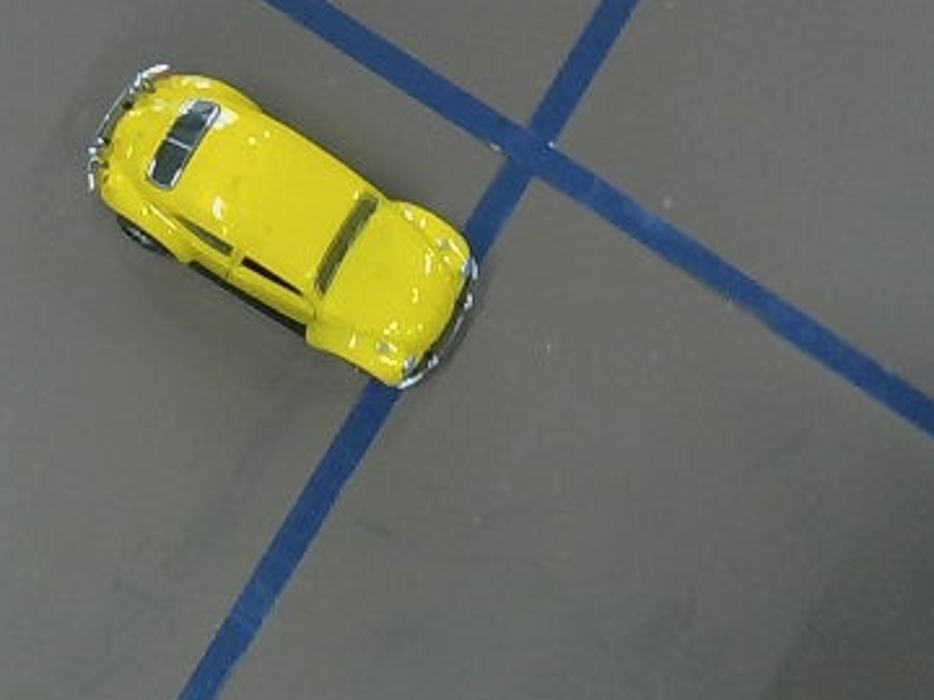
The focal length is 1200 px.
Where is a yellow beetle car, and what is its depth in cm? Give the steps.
Pixel: (208, 182)
Endpoints: (104, 118), (460, 326)
Size in pixels = √((460 - 104)² + (326 - 118)²) = 412 px
Real size ≈ 11.6 cm
Depth = focal length × real size / size in pixels = 1200 × 11.6 / 412 = 33.8 cm
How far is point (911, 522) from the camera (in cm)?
37.2
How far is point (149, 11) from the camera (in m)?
0.345
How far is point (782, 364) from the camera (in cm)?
36.7
